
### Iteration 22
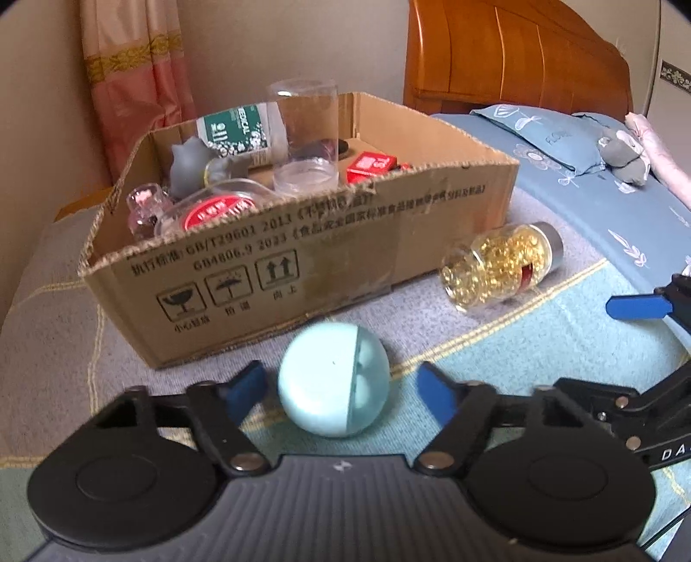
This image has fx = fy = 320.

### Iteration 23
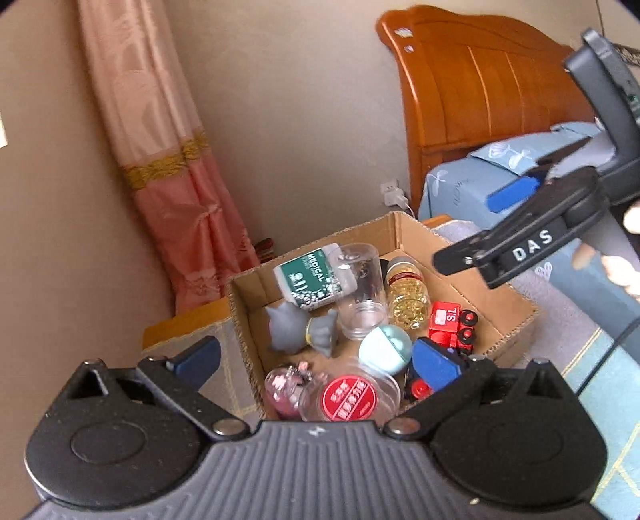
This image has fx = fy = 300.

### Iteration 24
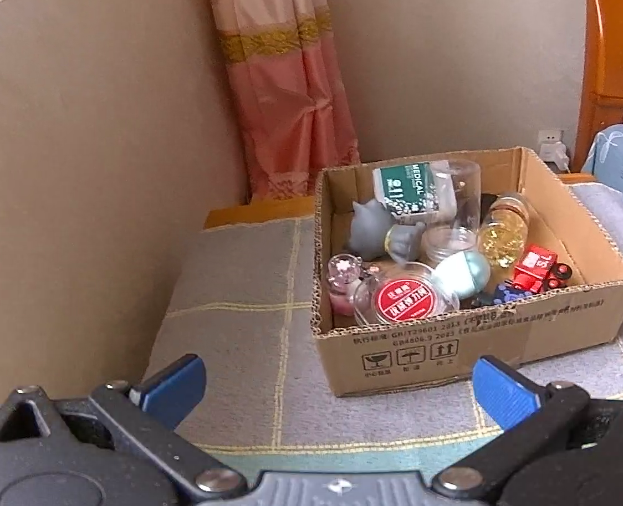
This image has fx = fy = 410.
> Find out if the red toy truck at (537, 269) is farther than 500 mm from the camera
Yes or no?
no
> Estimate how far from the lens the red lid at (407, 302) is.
303 mm
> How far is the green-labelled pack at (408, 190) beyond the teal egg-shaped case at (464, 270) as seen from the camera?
99 mm
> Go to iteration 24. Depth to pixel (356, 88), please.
1072 mm
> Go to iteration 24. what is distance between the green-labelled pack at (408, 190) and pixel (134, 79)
376 mm
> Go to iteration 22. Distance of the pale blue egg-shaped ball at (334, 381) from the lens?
128 mm
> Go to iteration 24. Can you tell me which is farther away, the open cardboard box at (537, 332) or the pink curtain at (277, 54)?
the pink curtain
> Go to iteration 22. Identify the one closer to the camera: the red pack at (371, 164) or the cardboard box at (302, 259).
the cardboard box
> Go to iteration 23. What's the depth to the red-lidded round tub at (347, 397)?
220 mm
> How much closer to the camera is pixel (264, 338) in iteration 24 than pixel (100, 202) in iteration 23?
95 mm
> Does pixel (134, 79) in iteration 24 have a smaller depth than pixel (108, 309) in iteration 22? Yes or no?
no
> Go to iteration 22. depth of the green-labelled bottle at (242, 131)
267 mm
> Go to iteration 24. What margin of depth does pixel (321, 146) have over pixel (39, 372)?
556 mm
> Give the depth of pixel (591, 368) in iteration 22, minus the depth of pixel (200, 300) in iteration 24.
-266 mm
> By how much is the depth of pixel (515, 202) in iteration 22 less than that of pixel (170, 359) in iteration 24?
68 mm
